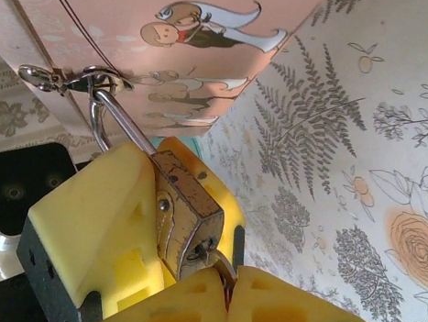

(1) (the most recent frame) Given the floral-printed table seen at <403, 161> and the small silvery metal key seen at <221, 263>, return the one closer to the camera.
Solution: The small silvery metal key, it seems.
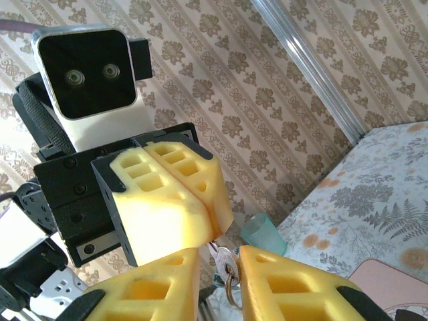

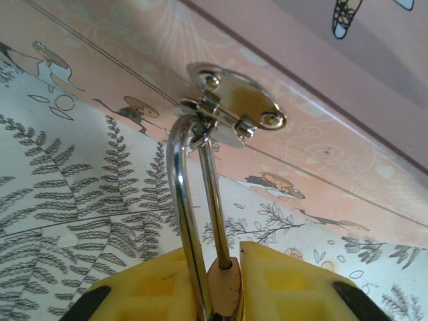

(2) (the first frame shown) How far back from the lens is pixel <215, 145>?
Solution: The depth is 45.1 cm.
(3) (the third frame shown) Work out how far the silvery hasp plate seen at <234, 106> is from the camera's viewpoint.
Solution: I'd say 6.0 cm.
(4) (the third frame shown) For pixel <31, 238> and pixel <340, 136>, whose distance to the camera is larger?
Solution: Pixel <31, 238>, I'd say.
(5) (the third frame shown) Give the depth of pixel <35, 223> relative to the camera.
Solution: 10.2 cm, roughly.
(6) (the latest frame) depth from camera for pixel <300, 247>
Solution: I'd say 14.5 cm.
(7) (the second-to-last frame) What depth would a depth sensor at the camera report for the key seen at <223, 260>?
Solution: Its depth is about 9.4 cm.
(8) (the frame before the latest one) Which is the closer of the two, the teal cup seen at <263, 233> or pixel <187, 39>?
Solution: That would be the teal cup seen at <263, 233>.
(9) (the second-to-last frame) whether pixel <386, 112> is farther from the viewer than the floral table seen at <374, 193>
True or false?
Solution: True
